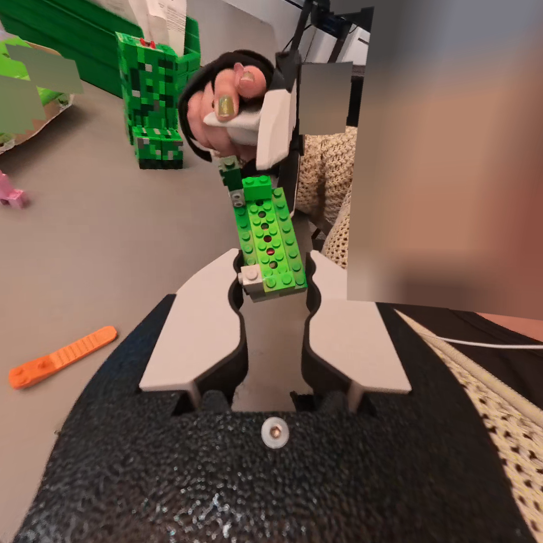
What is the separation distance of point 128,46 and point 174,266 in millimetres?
272

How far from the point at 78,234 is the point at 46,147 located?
0.17 m

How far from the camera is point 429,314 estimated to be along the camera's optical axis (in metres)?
0.21

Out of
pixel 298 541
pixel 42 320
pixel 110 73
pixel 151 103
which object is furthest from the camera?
pixel 110 73

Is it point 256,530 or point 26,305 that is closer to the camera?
point 256,530

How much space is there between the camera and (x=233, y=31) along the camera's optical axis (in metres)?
0.97

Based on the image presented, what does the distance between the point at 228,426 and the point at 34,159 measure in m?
0.45

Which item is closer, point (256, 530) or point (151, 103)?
point (256, 530)

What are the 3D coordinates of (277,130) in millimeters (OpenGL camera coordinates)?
(4, 82, -135)

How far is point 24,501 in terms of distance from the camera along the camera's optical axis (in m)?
0.16

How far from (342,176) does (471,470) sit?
1.140 ft

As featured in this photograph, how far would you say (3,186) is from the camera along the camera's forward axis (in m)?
0.25

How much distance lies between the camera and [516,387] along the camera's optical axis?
170 mm

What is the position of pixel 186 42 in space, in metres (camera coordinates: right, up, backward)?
(-0.195, 0.523, -0.530)

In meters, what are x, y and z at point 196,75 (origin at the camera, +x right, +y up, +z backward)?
(-0.061, 0.158, -0.187)

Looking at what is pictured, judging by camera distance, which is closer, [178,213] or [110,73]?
[178,213]

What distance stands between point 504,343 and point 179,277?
31.8 centimetres

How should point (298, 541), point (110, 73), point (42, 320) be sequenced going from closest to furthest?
1. point (298, 541)
2. point (42, 320)
3. point (110, 73)

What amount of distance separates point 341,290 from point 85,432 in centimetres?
8.7

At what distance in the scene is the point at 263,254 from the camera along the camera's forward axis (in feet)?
0.43

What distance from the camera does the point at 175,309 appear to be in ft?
0.28

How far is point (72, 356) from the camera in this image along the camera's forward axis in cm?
20.6

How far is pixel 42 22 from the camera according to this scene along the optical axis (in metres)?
0.40
